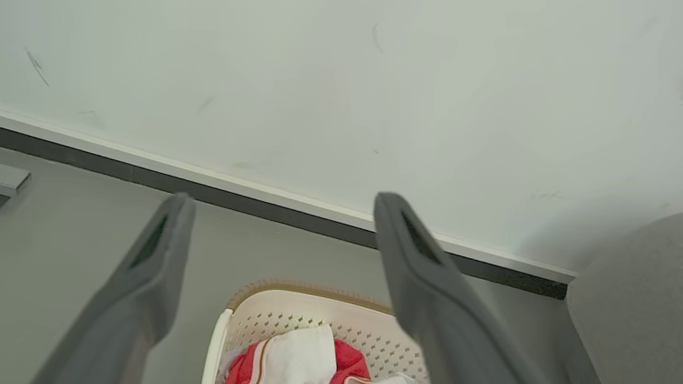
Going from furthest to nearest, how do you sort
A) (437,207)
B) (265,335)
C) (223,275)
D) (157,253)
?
(437,207), (223,275), (265,335), (157,253)

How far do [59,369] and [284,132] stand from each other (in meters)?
0.646

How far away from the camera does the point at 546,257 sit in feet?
2.851

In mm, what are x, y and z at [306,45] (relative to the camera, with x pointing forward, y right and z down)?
(605, -48, -203)

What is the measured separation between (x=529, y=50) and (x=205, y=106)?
46.4 centimetres

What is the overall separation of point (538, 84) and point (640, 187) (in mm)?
272

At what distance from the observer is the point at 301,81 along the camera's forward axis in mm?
640

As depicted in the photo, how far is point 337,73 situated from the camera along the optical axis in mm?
633

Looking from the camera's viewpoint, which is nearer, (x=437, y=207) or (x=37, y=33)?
(x=37, y=33)

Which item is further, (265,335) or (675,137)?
(675,137)

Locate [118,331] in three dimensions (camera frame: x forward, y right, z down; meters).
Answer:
(0.067, -0.036, 0.023)

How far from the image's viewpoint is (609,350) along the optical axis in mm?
648

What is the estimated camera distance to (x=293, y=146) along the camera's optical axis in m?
0.707

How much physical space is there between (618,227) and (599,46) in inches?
13.70

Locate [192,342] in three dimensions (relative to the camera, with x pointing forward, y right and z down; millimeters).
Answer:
(568, -195, 199)

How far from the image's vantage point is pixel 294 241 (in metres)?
0.782

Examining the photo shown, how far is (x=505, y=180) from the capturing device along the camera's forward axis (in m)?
0.756

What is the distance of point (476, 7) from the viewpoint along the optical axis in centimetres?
58.4

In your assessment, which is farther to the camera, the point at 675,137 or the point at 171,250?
the point at 675,137

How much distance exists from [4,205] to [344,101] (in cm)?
53.7

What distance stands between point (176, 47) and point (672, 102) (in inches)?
27.84

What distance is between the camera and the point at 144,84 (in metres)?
0.632

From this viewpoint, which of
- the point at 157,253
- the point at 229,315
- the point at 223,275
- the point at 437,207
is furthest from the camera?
the point at 437,207
